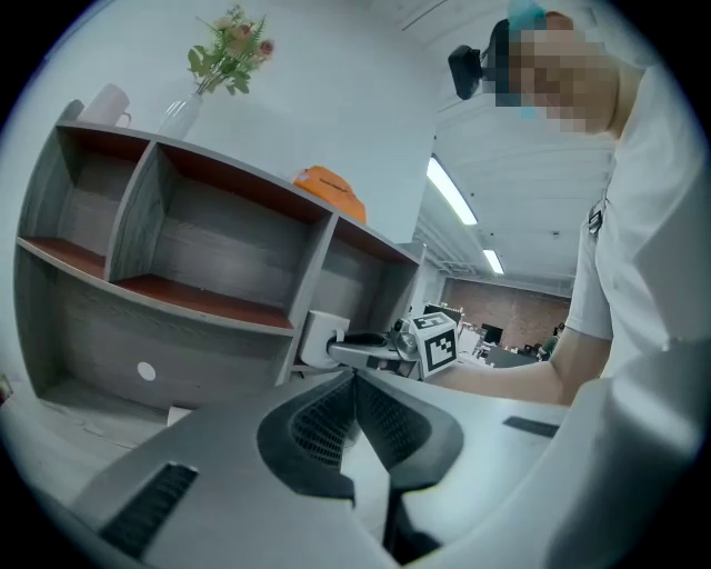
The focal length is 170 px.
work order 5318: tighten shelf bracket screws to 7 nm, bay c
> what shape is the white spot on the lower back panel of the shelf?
round, like a disc
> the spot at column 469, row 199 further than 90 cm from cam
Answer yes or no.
yes
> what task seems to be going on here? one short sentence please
someone seems to be using hand-held grippers to handle things at a shelf unit.
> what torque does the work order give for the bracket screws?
7 nm
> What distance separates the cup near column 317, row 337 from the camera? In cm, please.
25.6
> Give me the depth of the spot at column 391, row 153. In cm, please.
48.5
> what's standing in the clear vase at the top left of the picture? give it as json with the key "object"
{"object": "flowers"}
